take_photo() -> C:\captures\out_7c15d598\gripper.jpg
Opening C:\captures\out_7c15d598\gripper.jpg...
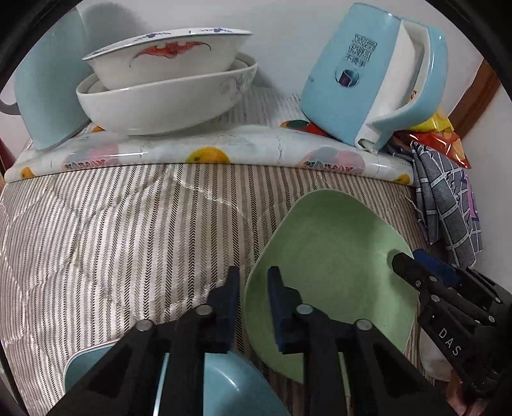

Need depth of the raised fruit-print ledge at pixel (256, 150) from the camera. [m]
0.164 m
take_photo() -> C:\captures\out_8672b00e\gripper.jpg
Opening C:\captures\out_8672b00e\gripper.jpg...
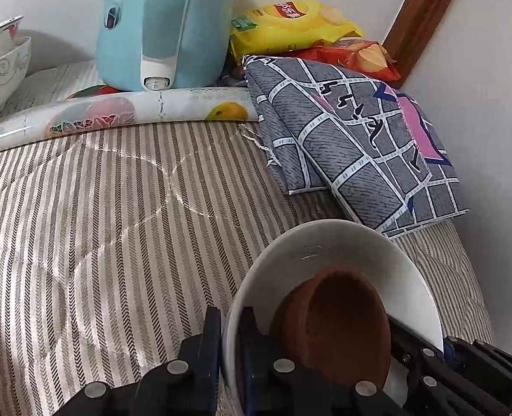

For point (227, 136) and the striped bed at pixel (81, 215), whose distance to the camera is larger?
point (227, 136)
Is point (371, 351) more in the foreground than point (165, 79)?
yes
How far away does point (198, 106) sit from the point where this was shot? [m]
0.218 m
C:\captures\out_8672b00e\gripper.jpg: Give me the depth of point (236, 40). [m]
0.269 m
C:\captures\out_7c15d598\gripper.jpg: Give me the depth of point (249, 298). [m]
0.106 m
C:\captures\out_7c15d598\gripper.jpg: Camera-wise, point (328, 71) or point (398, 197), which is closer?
point (328, 71)
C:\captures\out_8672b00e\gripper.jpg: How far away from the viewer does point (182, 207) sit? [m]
0.178 m
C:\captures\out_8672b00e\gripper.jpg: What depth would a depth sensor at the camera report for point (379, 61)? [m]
0.264 m
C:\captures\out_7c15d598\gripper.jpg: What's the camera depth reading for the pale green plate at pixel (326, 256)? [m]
0.151 m
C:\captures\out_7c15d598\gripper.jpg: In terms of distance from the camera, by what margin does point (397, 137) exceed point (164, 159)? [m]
0.090 m
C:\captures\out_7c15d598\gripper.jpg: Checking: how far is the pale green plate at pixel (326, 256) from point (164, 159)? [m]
0.162 m
